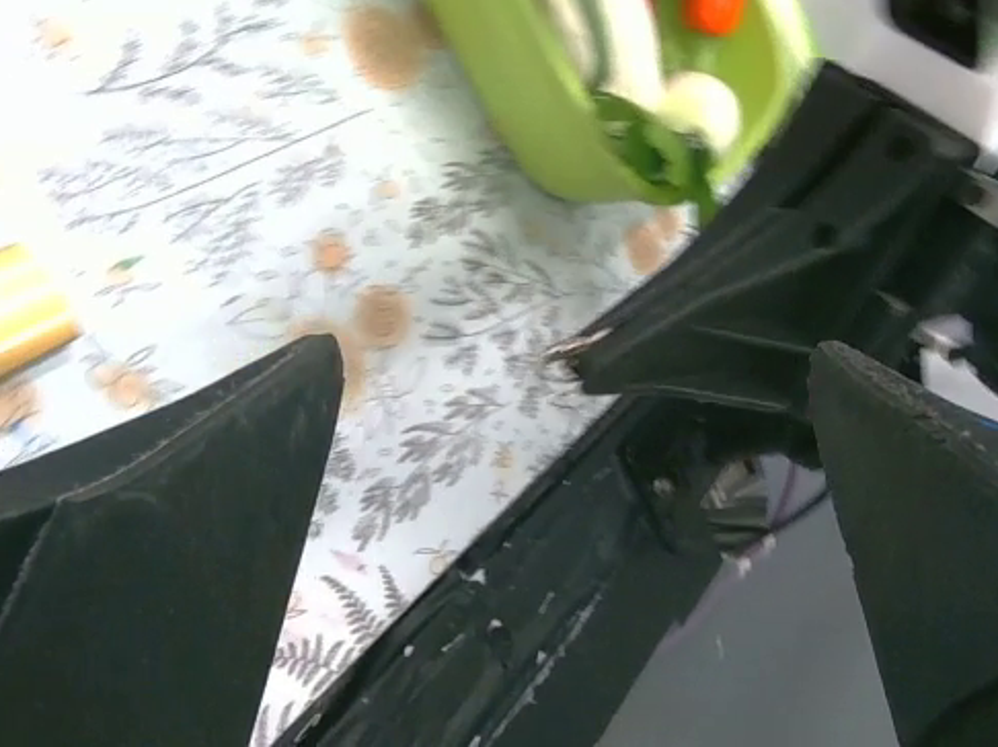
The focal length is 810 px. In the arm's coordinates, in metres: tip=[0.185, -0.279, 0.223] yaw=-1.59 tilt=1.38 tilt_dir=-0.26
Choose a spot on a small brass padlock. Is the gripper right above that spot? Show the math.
Small brass padlock: at (1, 304)
Spot straight below the gripper: (108, 461)
Error right in the picture ≈ -0.044 m
Error up in the picture ≈ 0.044 m
Picture right, in the arm's axes = (cos(yaw), sin(yaw)) = (cos(-1.59), sin(-1.59)) = (-0.019, -1.000)
Picture up, in the arm's axes = (-sin(yaw), cos(yaw)) = (1.000, -0.019)
Move = error right * picture right + error up * picture up = -0.044 * (-0.019, -1.000) + 0.044 * (1.000, -0.019) = (0.045, 0.043) m
New position = tip + move = (0.185, -0.279) + (0.045, 0.043) = (0.230, -0.236) m
Distance to move = sqrt(0.045^2 + 0.043^2) = 0.062 m
Lined up (within 0.02 m)? 0.062 >= 0.02, so no
